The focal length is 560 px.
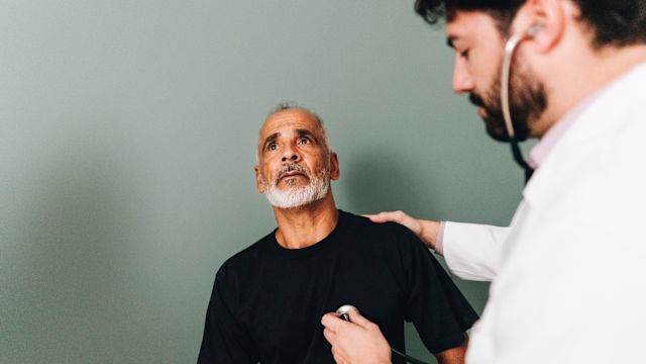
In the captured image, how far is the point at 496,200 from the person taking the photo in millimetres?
1912

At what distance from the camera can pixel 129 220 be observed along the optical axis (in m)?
1.60

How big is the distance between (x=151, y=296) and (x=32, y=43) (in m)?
0.78

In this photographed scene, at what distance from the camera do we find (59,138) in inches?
60.7

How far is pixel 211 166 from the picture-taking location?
1.69m

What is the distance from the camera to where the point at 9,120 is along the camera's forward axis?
4.96 ft

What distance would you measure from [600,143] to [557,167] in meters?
0.06

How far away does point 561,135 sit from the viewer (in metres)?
0.72

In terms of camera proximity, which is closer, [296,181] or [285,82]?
[296,181]

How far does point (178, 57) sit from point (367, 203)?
739 mm

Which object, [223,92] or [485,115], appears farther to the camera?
[223,92]

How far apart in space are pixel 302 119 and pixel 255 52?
0.34 metres

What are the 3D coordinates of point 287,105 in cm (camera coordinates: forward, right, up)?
(170, -11, 23)

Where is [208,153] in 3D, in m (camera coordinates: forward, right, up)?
(1.69, -0.34, 0.09)

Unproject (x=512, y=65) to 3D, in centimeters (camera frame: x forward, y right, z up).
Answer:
(76, 26, 16)

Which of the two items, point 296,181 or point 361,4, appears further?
point 361,4

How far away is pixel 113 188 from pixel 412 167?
0.93 m

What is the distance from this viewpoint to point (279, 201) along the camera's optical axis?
1456 mm

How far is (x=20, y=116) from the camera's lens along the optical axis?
1521 millimetres

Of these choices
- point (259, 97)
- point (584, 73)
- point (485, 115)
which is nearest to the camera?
point (584, 73)

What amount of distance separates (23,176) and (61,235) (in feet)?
0.61

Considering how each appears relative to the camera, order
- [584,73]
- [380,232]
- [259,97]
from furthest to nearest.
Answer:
[259,97], [380,232], [584,73]

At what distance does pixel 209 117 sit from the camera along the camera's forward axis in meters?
1.69
